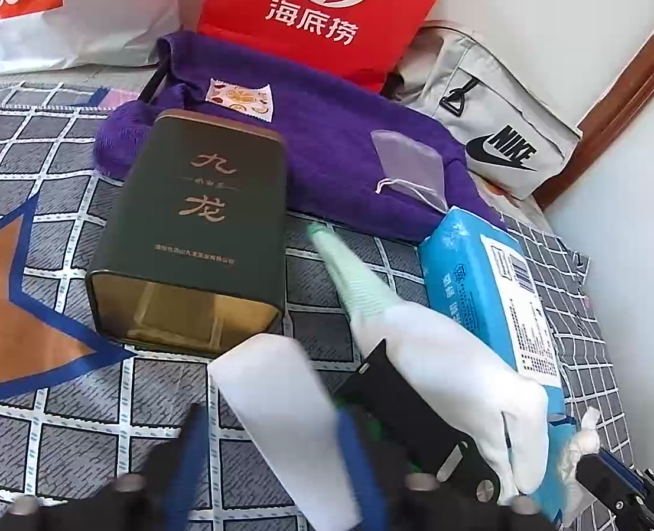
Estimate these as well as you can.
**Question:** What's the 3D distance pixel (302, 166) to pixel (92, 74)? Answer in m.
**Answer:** 0.242 m

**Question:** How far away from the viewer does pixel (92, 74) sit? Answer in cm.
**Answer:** 26.6 cm

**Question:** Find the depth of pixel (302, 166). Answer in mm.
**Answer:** 239 mm

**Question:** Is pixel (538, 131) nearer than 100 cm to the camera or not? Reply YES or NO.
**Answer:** YES

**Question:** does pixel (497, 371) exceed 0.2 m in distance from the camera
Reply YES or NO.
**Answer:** NO

